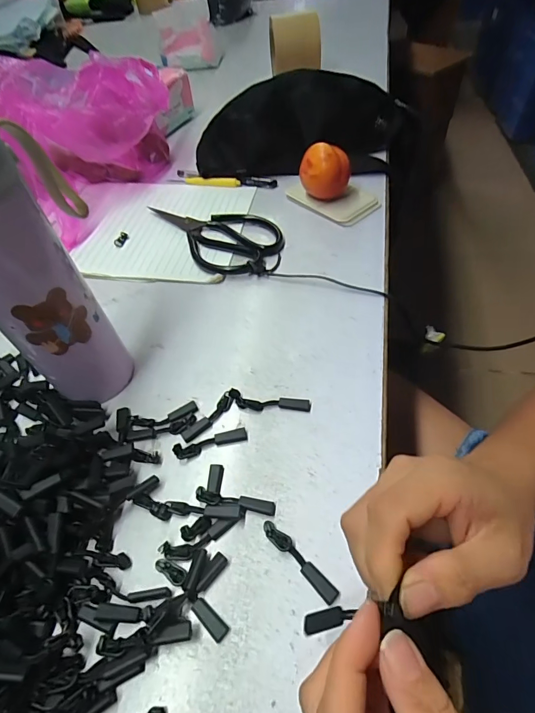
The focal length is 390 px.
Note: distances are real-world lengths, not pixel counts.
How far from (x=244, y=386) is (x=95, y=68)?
1.404 ft

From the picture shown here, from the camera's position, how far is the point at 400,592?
159mm

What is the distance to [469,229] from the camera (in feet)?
6.162

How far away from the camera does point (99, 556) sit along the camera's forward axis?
0.243m

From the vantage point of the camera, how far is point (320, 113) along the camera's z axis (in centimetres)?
52.3

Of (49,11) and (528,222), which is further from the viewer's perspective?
(528,222)

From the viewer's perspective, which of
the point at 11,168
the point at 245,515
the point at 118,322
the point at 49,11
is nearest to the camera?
the point at 11,168

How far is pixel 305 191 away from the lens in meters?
0.462

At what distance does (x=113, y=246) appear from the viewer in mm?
445

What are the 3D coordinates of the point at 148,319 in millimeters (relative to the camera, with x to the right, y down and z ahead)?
(-116, -36, 375)

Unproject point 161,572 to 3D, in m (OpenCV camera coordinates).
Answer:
(-0.066, 0.133, 0.237)

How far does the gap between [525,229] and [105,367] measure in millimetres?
2043

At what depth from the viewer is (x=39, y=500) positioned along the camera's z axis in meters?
0.243

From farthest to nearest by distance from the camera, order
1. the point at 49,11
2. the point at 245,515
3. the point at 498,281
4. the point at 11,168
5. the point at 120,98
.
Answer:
the point at 498,281 > the point at 49,11 > the point at 120,98 > the point at 245,515 > the point at 11,168

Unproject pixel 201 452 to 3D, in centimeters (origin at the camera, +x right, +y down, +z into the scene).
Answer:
(-5.0, 7.2, 28.8)

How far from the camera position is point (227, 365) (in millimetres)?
336

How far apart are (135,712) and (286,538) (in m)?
0.115

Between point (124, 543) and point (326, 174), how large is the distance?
0.398m

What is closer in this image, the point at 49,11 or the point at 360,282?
the point at 360,282

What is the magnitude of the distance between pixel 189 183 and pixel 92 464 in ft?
1.320

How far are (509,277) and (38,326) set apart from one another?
6.275 ft

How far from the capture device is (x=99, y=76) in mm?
458

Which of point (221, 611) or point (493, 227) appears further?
point (493, 227)
